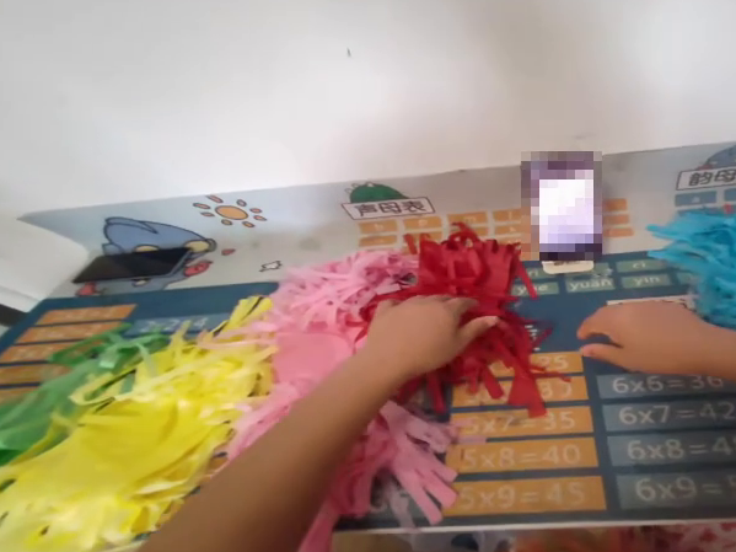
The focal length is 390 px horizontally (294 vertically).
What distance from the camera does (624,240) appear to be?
0.448 meters

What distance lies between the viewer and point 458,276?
486mm

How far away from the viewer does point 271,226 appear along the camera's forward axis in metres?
0.718

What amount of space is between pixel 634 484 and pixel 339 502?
0.252 m

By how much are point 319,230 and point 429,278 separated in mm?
272

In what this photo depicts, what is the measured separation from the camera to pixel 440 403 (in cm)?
39.8

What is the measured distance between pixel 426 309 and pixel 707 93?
44.4 centimetres

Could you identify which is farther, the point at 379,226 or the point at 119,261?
the point at 119,261

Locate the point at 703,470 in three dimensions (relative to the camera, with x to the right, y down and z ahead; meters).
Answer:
(0.264, 0.220, 0.241)

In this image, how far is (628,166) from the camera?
0.440 metres

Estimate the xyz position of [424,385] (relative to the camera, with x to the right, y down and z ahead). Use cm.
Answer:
(5.6, 15.5, 42.5)

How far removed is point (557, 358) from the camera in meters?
0.374

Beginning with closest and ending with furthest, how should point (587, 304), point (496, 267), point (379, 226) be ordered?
point (587, 304), point (496, 267), point (379, 226)

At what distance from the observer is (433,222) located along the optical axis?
629mm

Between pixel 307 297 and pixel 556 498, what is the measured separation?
15.18 inches

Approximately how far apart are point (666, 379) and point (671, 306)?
126 millimetres

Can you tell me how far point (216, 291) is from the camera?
69.6 centimetres

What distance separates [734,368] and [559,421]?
0.580 ft

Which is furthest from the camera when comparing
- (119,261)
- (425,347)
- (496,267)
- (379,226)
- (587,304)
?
(119,261)

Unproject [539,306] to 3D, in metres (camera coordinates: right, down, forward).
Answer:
(0.193, 0.048, 0.431)

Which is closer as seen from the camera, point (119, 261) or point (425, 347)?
point (425, 347)

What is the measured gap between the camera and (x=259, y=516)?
27.0cm

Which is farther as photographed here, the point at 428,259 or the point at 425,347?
the point at 428,259
